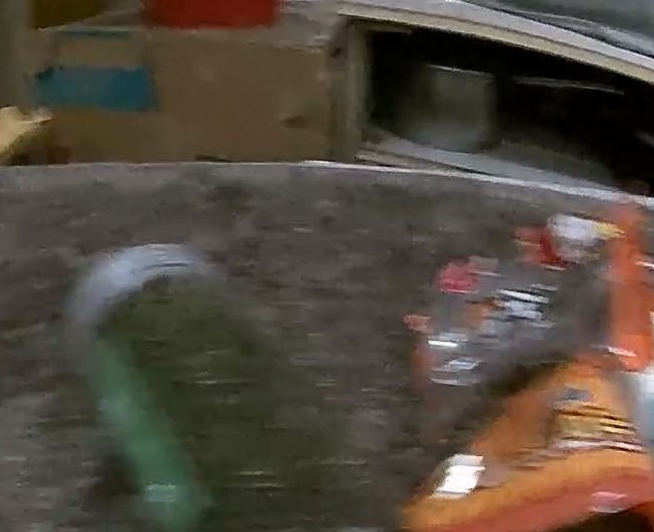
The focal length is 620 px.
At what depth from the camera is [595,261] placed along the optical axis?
20.7 cm

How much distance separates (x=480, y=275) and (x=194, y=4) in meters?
0.55

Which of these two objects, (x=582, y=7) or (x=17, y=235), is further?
(x=582, y=7)

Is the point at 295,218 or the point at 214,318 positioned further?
the point at 295,218

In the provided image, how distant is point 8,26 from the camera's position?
59.2 cm

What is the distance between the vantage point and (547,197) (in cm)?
36.9

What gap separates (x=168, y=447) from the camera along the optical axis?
14.8cm

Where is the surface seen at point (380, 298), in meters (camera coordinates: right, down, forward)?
(0.024, 0.014, 0.278)

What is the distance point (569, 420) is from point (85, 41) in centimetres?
64.4

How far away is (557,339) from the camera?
19.4cm

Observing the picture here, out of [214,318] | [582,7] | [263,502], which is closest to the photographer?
[263,502]

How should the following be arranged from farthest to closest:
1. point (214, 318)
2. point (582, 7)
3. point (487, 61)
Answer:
1. point (487, 61)
2. point (582, 7)
3. point (214, 318)

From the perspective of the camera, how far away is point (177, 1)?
65.2 centimetres

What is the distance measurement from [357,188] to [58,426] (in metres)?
0.20

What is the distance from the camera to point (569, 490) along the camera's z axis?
0.15m

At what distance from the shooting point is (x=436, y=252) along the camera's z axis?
30.8cm

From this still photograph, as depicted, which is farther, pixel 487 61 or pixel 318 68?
pixel 487 61

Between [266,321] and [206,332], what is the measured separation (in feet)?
0.27

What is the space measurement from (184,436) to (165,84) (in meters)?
0.56

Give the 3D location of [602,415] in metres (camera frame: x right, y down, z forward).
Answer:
(0.080, 0.039, 0.164)

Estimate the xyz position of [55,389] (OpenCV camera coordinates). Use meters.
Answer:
(-0.102, 0.044, 0.216)

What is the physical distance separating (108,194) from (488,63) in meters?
0.63

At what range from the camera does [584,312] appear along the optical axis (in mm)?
196
